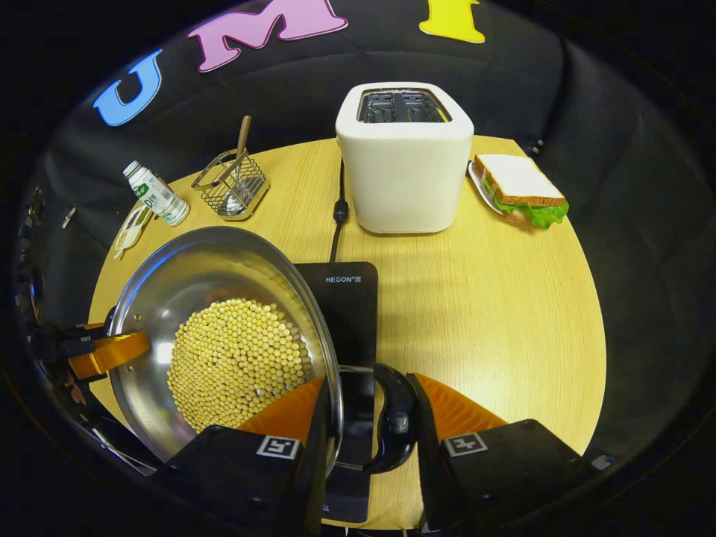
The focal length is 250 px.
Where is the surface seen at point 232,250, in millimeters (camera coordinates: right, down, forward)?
(-104, -17, 179)

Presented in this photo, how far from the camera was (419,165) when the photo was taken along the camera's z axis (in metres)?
0.18

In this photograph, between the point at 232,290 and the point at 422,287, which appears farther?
the point at 422,287

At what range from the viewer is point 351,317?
8.15 inches

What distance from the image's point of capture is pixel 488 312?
225 millimetres

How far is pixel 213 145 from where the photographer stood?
0.54 metres

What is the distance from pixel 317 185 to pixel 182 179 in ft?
1.76

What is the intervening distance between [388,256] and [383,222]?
4.7 cm

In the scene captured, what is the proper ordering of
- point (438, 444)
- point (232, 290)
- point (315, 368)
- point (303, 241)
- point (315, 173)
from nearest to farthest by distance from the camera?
1. point (438, 444)
2. point (315, 368)
3. point (232, 290)
4. point (303, 241)
5. point (315, 173)

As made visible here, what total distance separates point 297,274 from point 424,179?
143 mm

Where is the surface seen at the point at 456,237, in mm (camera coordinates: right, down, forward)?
(122, -44, 277)

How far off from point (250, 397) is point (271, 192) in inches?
14.75

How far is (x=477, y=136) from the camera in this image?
0.39 m

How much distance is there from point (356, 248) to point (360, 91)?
22.9cm

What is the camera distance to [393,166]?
18.3 cm

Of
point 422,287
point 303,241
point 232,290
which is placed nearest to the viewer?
point 232,290

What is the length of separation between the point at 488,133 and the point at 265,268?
72.4 cm

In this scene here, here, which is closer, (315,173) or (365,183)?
(365,183)

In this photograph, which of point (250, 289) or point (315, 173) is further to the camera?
point (315, 173)

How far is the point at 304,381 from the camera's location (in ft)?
0.53

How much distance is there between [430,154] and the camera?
164 mm

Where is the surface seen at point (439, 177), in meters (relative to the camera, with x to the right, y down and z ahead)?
(0.071, -0.091, 0.189)

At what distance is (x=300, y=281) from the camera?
13.6 centimetres
